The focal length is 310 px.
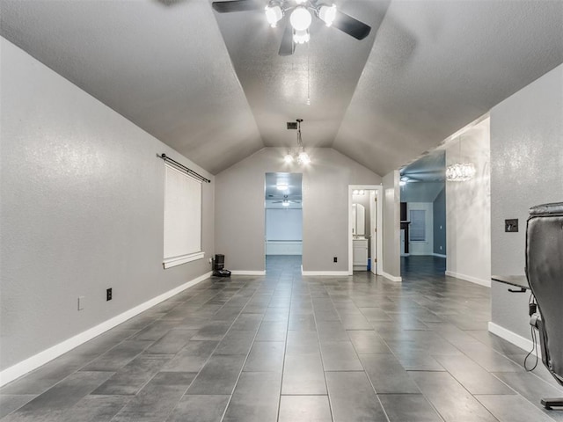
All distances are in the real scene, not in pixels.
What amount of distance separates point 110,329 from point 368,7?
12.8ft

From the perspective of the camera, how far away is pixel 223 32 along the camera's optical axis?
287 centimetres

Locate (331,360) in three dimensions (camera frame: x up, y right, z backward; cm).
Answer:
(-120, 40, -251)

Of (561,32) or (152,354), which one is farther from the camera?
(152,354)

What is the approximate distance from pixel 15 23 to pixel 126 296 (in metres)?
2.71

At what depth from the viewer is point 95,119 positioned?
3.02m

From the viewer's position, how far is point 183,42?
2.77m

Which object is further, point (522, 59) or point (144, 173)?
point (144, 173)

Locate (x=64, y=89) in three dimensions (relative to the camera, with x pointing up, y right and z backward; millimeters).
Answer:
(1027, -1828, -2617)

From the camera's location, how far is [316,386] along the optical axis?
2.09 m

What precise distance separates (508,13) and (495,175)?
1579 mm

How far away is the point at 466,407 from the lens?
185 cm

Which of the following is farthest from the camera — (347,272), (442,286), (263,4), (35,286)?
(347,272)

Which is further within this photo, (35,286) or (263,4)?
(35,286)

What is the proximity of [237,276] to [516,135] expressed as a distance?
5597mm

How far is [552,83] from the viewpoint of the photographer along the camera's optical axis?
96.2 inches

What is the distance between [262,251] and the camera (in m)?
7.15

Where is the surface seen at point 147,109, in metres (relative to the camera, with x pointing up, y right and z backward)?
(1.16, -1.53, -3.54)

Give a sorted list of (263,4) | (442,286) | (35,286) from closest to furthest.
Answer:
(263,4)
(35,286)
(442,286)

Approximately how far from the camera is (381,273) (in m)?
7.19

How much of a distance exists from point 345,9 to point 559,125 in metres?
1.92

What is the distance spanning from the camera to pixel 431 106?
142 inches

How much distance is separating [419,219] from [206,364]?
12155 mm
